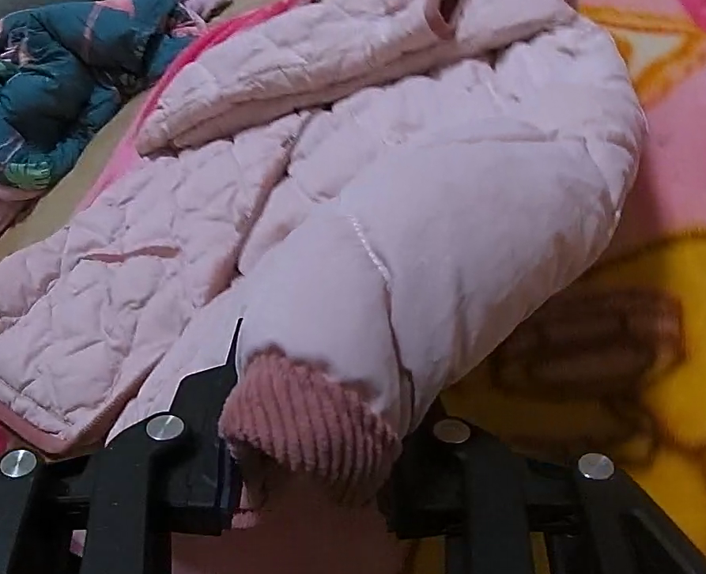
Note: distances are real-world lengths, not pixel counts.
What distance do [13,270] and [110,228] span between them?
0.12 metres

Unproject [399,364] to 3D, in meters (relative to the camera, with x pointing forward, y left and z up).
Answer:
(0.084, -0.008, -0.014)

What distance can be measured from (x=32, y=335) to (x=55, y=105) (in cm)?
81.1

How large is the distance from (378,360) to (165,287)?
0.29 metres

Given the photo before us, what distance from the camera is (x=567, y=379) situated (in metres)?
0.21

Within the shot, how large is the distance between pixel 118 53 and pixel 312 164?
33.66 inches

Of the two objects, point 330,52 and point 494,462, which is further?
point 330,52

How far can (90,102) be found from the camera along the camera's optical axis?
3.125ft

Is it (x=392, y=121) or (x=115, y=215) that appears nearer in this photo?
(x=392, y=121)

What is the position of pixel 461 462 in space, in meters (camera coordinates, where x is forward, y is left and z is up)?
(0.078, -0.019, -0.030)

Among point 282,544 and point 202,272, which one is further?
point 202,272

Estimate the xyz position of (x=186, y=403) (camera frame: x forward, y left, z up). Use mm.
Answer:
(89, 32, -23)

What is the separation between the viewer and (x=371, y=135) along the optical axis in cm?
34.7

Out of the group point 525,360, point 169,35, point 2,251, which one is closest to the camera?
point 525,360

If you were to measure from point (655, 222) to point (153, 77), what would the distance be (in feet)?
3.45

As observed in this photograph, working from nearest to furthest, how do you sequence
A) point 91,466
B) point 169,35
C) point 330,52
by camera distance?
point 91,466 < point 330,52 < point 169,35

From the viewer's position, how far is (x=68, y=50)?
865 mm

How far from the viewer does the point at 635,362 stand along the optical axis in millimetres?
193

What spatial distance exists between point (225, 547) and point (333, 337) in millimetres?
228

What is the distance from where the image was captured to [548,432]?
197 mm

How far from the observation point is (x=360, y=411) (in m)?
0.07

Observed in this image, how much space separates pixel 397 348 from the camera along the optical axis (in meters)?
0.08

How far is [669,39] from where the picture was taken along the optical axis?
285 mm
